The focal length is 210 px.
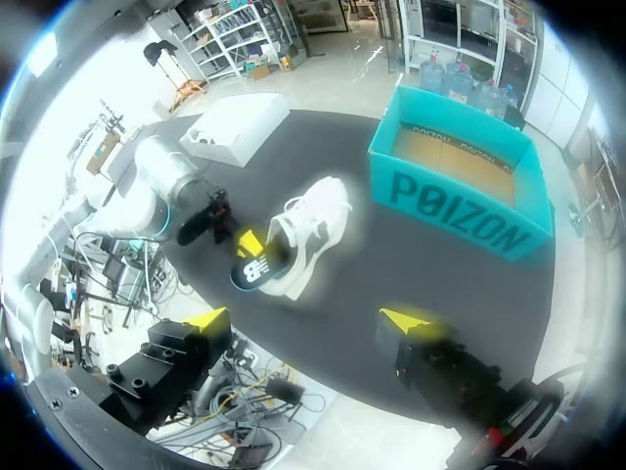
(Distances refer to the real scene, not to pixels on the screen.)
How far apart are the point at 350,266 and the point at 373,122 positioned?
45.3 cm

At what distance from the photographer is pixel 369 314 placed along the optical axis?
371mm

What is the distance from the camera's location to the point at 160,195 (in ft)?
1.08

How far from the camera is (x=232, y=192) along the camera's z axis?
591 mm

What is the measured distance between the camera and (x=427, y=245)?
0.38 meters

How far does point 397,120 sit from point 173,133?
4.100ft

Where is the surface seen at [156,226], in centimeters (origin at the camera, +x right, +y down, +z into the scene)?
(-33.3, -2.4, 37.5)

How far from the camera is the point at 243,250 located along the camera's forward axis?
1.099ft

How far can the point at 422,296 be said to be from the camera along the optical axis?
0.35 metres

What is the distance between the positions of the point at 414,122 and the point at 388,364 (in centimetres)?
60.8

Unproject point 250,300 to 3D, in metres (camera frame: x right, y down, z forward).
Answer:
(-0.127, 0.144, 0.448)

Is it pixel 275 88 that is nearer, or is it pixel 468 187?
pixel 468 187

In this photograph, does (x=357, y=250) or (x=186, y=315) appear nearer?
(x=357, y=250)

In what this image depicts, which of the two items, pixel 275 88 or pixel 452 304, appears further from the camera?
pixel 275 88

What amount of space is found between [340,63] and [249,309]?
3377mm

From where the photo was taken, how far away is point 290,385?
89.5 cm

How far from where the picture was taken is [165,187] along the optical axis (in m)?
0.32

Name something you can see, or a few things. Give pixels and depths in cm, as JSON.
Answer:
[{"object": "sneaker", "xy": [308, 230], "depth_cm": 36.7}, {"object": "teal shoebox", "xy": [460, 191], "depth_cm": 26.4}]
